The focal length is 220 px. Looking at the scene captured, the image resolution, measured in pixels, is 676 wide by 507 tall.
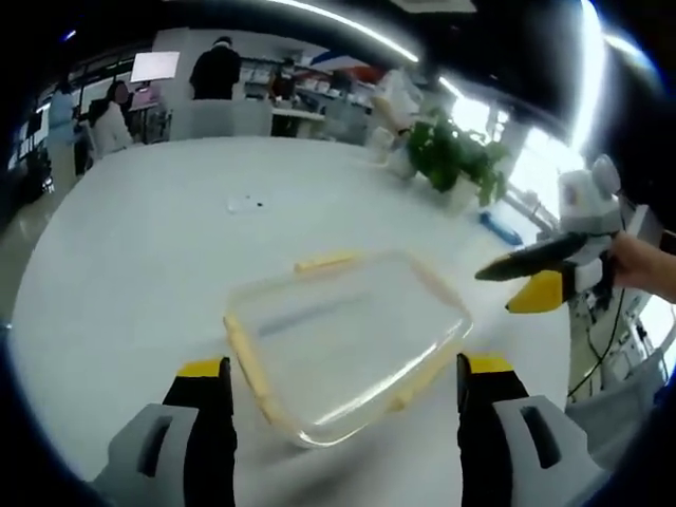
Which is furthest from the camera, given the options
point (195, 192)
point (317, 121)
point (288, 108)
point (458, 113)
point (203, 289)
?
point (458, 113)

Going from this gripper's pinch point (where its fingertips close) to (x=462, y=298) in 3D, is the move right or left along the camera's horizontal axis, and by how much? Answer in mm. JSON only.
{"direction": "right", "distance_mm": 177}

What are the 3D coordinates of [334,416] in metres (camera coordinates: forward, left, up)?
(0.130, 0.008, -0.117)

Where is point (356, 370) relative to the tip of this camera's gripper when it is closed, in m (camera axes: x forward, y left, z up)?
(0.039, -0.012, -0.043)

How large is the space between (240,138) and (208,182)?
46.5 centimetres

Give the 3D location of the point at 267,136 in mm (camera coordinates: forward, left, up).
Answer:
(817, 326, 496)

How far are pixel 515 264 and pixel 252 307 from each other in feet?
0.880

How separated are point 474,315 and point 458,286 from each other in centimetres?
5.8

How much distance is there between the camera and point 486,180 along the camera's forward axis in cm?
58.1

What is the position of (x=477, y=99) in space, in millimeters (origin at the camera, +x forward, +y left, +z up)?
(3298, -2845, 3296)

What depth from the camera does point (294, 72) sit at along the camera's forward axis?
3.210m

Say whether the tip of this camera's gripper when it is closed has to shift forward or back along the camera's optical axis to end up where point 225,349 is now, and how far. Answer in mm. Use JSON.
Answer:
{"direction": "forward", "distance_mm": 32}

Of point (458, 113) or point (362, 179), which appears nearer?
point (362, 179)

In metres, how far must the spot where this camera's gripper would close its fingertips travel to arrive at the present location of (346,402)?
0.062

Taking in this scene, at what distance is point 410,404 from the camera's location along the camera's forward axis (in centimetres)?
15.9

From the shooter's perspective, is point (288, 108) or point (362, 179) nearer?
point (362, 179)

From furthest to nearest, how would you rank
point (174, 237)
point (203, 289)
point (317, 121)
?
point (317, 121) > point (174, 237) > point (203, 289)

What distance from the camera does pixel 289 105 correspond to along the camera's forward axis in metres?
3.189

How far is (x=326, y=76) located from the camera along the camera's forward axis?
350.8 cm

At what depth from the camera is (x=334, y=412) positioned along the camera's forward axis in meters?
0.133

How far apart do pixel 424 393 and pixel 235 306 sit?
0.193m

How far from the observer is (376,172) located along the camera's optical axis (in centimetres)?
71.6

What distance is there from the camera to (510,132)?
3.117 meters

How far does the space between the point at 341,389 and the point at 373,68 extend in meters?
5.436

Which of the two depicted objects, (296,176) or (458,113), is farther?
(458,113)

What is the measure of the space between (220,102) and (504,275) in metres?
0.990

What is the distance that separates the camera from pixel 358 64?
3529mm
